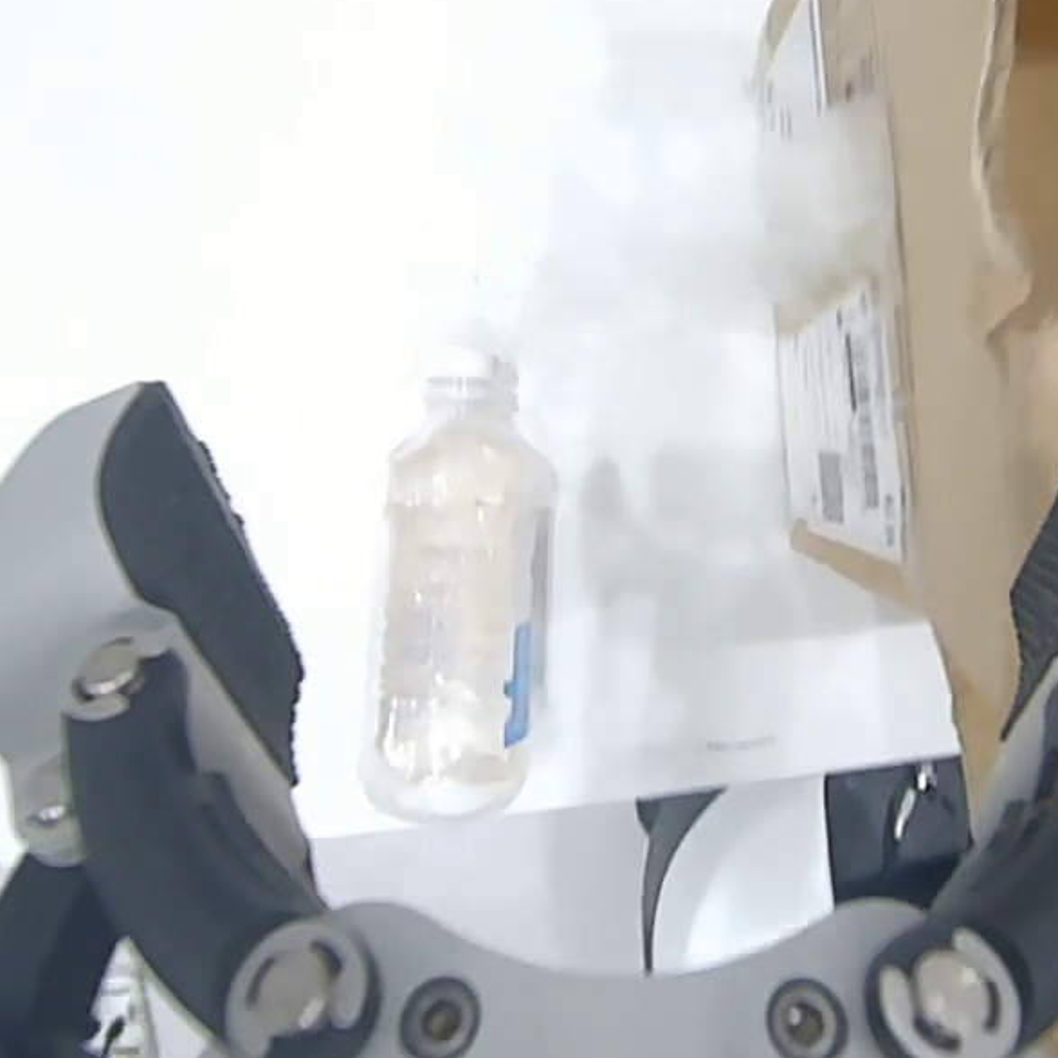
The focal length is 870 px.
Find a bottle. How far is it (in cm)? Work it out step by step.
Pixel: (474, 494)
Opposite edges: (443, 815), (484, 353)
Size in pixels = sqrt((484 - 443)**2 + (815 - 353)**2) = 464 px
Actual size ~ 18.8 cm
Distance = focal length * actual size / size in pixels = 870 * 18.8 / 464 = 35.2 cm
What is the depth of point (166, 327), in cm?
37.5
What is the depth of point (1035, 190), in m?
0.397
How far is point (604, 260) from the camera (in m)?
0.391
